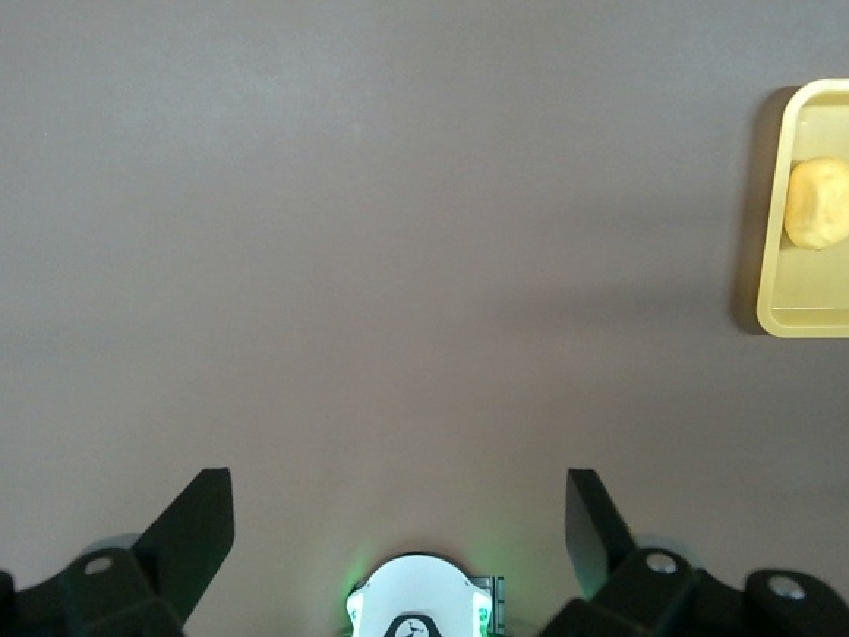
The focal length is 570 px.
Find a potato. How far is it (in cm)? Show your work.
Position in the image: (823, 201)
Edges: (816, 249), (828, 159)
Apparent span = √((828 − 816)² + (249 − 159)²) = 91 px
True span ≈ 8.9 cm
Depth = focal length × true span / apparent span = 570 × 8.9 / 91 = 55.7 cm
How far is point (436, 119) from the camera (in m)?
0.58
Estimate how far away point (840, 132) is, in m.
0.57
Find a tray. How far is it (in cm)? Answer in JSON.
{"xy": [772, 242], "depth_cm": 58.7}
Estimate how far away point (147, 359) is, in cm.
66.2
